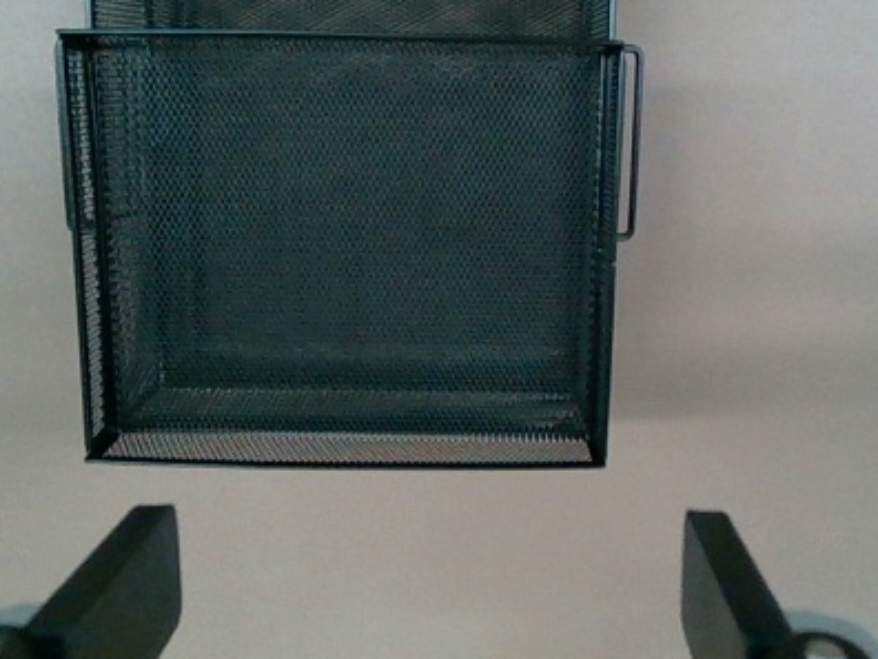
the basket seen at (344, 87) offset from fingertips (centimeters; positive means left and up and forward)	(8, 10, 37)
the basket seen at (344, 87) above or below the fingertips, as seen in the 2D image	above
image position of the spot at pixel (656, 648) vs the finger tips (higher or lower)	lower
